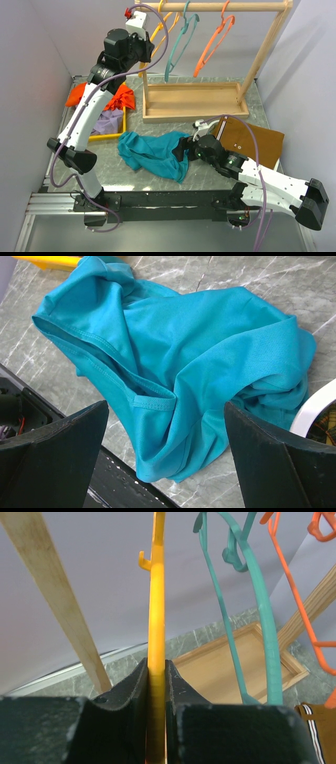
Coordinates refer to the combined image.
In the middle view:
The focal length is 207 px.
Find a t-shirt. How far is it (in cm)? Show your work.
Location: (199, 345)
Opposite edges: (104, 398), (257, 295)
Span in pixels = √((257 − 104)² + (398 − 295)²) = 184 px
Physical span ≈ 23.5 cm
Depth = focal length × physical span / span in pixels = 207 × 23.5 / 184 = 26.4 cm
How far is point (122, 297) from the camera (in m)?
0.295
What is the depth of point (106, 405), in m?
0.147
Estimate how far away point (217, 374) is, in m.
0.227
